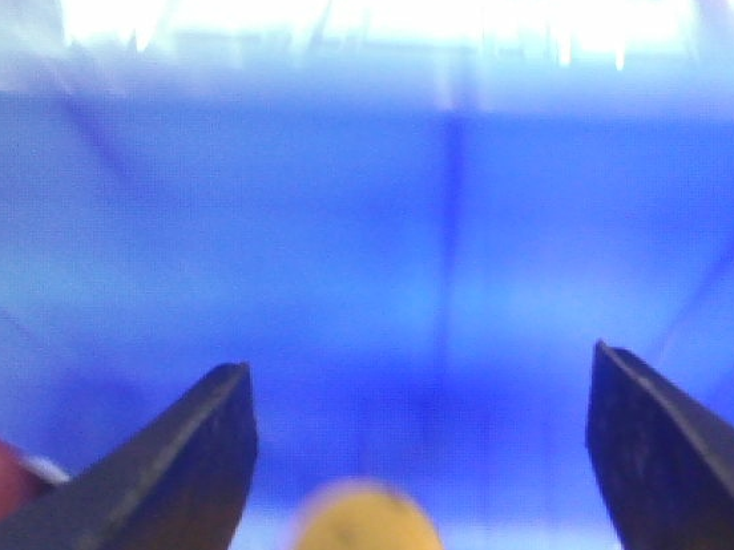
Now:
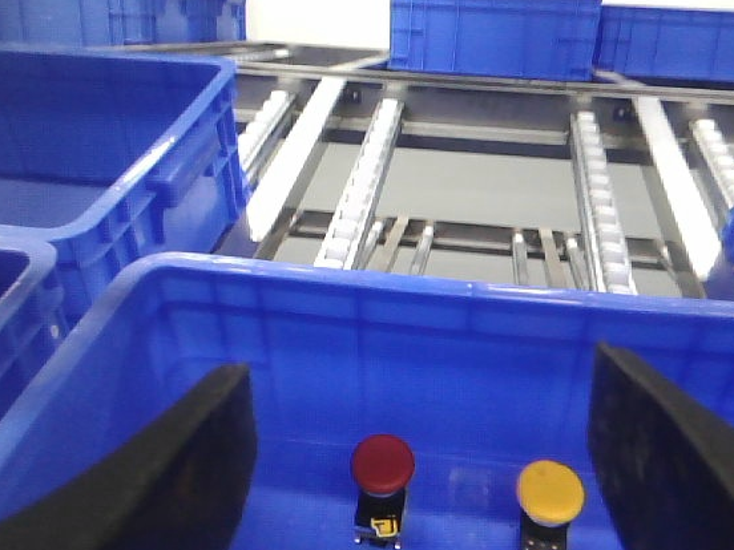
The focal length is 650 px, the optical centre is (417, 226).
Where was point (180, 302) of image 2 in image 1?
out of view
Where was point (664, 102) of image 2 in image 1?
out of view
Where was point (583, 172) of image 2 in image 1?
out of view
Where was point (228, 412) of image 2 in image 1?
on the gripper
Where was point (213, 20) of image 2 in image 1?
out of view
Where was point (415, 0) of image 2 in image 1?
out of view
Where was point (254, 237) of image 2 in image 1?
out of view
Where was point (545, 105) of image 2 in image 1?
out of view
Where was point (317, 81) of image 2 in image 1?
out of view
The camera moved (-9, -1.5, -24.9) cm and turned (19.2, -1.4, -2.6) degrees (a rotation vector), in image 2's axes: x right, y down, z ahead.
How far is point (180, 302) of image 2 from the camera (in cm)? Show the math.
Match in image 1: out of view, so can't triangulate
Estimated depth ≈ 41.6 cm
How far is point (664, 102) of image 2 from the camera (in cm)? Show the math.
Match in image 1: out of view, so can't triangulate
Estimated depth ≈ 94.8 cm
